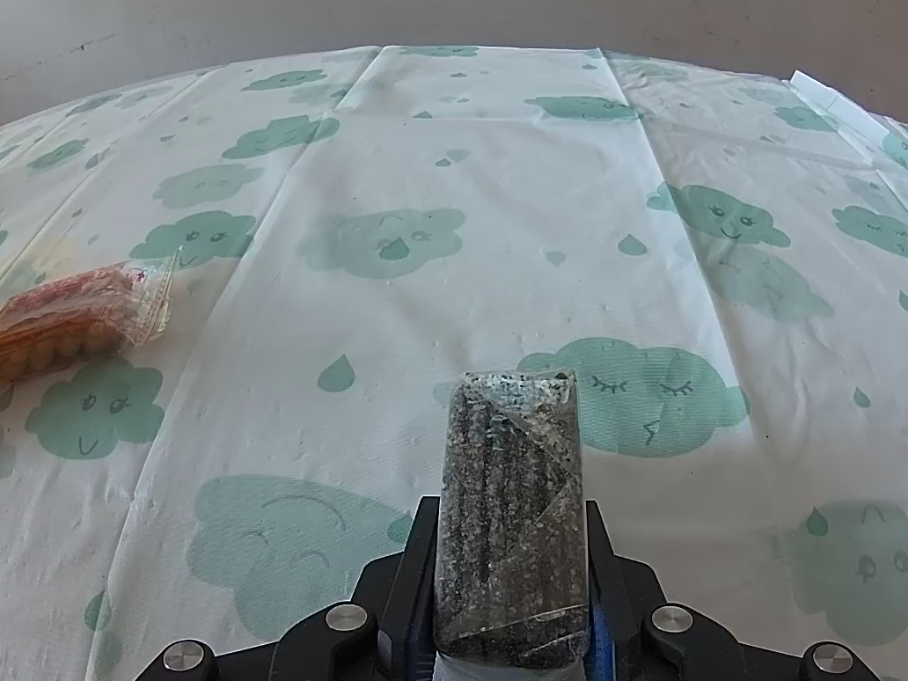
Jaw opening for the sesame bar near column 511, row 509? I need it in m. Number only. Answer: 0.026
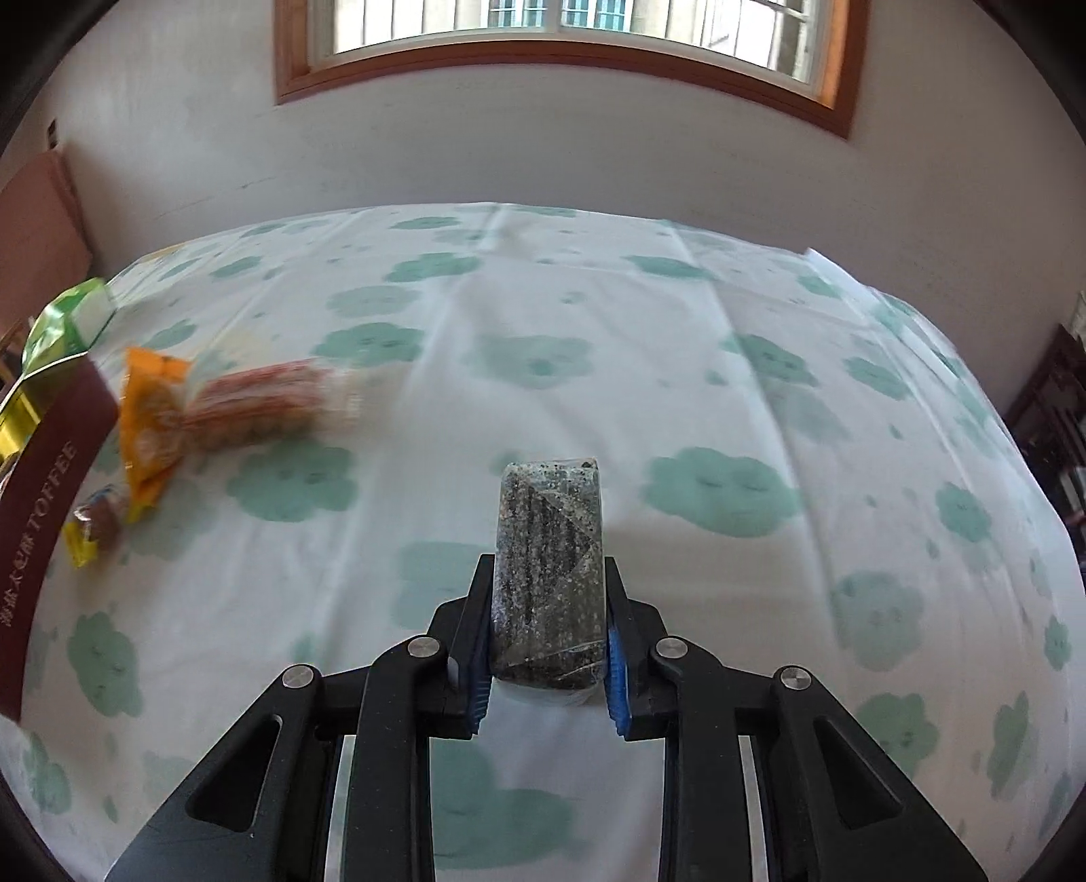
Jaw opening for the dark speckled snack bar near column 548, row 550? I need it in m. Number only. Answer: 0.026
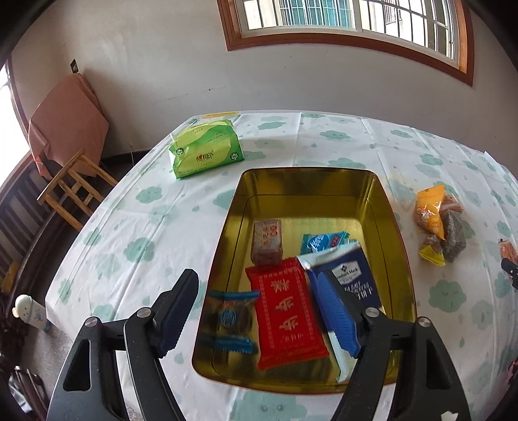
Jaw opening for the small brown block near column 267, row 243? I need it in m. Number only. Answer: 0.031
